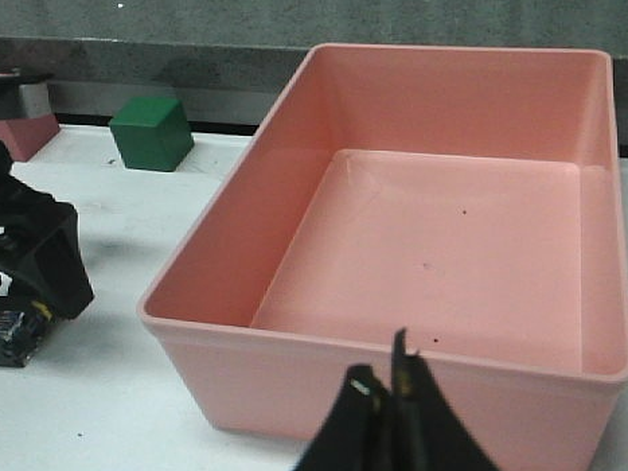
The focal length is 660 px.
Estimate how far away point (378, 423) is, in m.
0.093
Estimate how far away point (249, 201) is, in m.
0.442
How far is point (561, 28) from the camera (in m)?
0.571
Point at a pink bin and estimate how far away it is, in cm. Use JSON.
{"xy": [426, 190], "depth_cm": 55.8}
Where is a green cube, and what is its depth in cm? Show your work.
Pixel: (152, 133)
Edge pixels: (151, 97), (151, 170)
Size in the image = 170 - 97 = 73 px
Physical size ≈ 6.7 cm
Distance = focal length × physical size / size in the image = 660 × 6.7 / 73 = 60.6 cm
